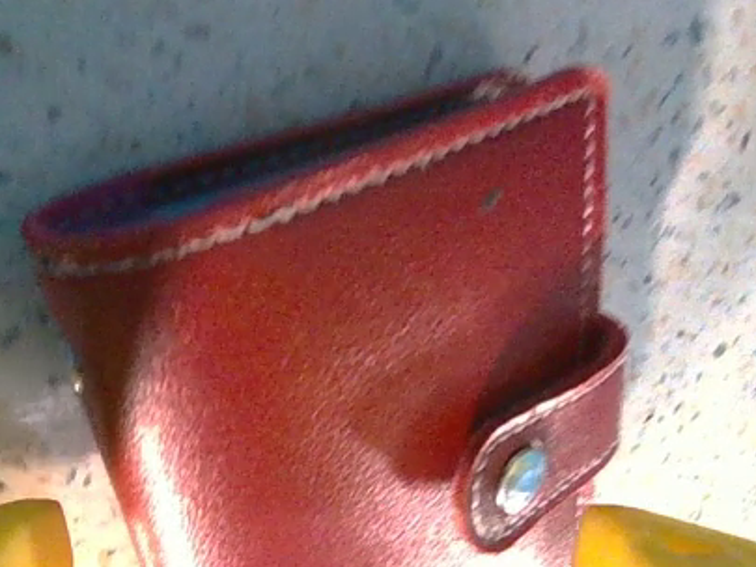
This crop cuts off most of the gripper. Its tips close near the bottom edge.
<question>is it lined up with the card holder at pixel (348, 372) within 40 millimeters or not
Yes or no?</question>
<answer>yes</answer>
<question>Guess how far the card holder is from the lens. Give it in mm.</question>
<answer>85 millimeters</answer>
